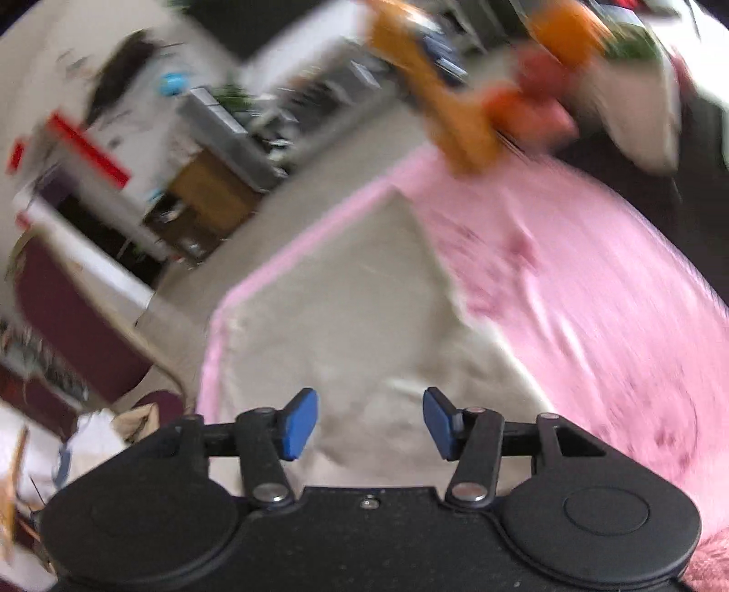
How far is the spot at (558,131) from where the picture was taken? 0.310 m
Under 0.6 m from the camera, the spot at (536,260)? Yes or no? Yes
How far off is the spot at (411,125) from whoever took this picture? 1.593 m
Along the viewing direction, how far away is the spot at (552,214)? 0.316 m
